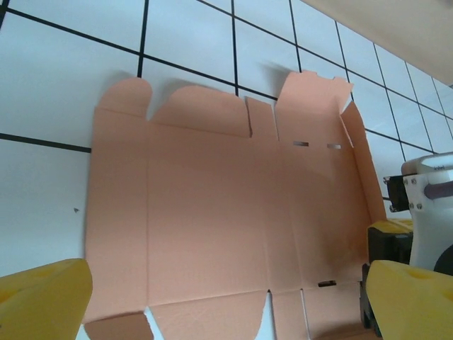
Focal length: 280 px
What's the approach-axis offset to the paper box located at 212,212 from the fingertips, in centimetres? Number only.
12.6
Do I correct left or right to get aligned with the paper box located at 212,212?
left
